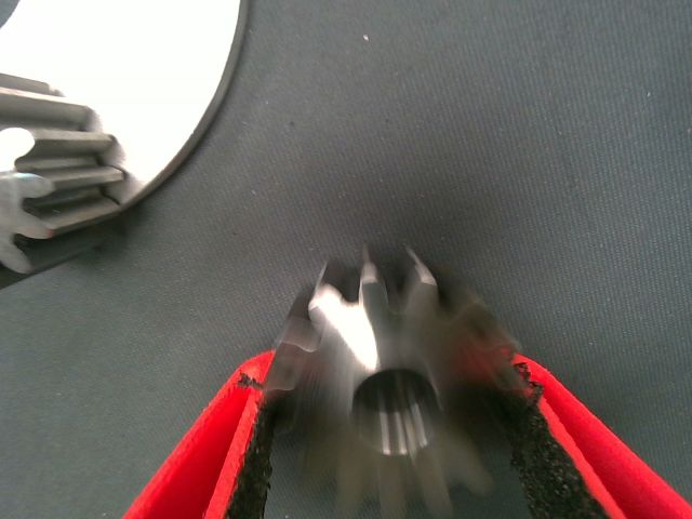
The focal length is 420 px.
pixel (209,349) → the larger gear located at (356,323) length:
5.8 centimetres
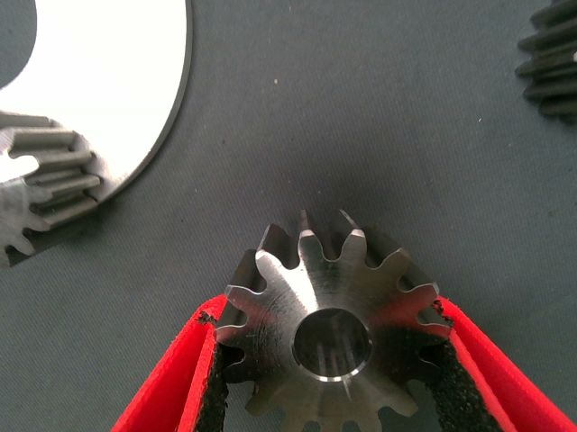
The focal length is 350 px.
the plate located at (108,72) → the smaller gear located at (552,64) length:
14.2 centimetres
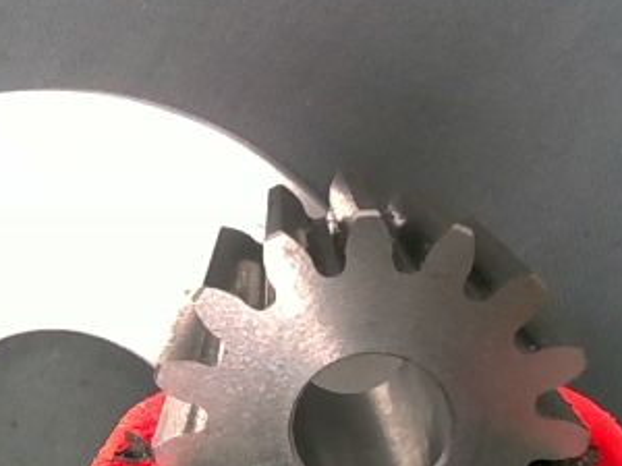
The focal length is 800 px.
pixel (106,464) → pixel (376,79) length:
9.1 centimetres
